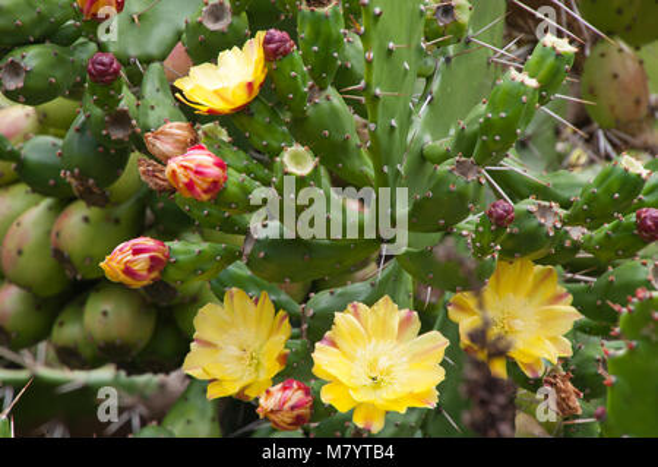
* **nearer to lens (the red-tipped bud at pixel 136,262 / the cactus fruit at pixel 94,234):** red-tipped bud
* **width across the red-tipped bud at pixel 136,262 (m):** 0.021
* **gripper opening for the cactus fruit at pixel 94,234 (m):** 0.044
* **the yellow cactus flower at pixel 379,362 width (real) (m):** 0.055
